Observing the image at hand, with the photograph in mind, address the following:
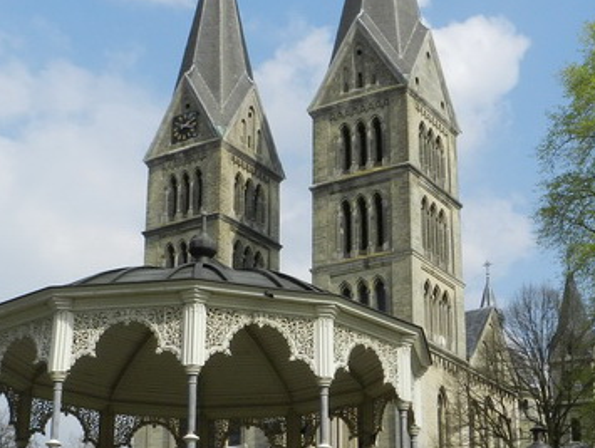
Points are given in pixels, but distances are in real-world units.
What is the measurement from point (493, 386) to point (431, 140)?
26.4 m

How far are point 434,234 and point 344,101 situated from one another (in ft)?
33.0

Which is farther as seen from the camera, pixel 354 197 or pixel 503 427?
pixel 354 197

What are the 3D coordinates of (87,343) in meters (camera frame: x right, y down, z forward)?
(-3.13, 1.79, 15.38)

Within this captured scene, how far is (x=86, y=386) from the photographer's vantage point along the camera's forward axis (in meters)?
19.9

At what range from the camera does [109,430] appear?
802 inches

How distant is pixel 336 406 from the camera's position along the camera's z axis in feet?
66.0

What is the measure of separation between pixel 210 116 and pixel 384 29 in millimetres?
12868

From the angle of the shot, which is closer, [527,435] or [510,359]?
[510,359]

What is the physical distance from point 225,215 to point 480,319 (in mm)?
18770

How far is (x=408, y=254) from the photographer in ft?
184

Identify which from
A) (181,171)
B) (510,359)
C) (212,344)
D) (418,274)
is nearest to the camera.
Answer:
(212,344)

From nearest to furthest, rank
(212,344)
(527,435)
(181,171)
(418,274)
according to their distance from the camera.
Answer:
(212,344)
(527,435)
(418,274)
(181,171)

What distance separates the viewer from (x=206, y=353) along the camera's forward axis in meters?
15.1

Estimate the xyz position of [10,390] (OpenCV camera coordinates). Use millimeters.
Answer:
(-5094, 2956, 18256)

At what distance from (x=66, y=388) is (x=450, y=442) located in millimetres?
34858

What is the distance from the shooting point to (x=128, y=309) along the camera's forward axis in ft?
50.9

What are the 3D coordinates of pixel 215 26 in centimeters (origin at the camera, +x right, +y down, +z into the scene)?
(-580, -1396, 7499)

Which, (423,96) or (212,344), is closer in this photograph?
(212,344)

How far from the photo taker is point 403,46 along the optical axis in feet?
209

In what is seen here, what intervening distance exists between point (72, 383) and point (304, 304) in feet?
20.4

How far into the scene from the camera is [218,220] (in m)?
64.6

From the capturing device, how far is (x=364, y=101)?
62582 mm
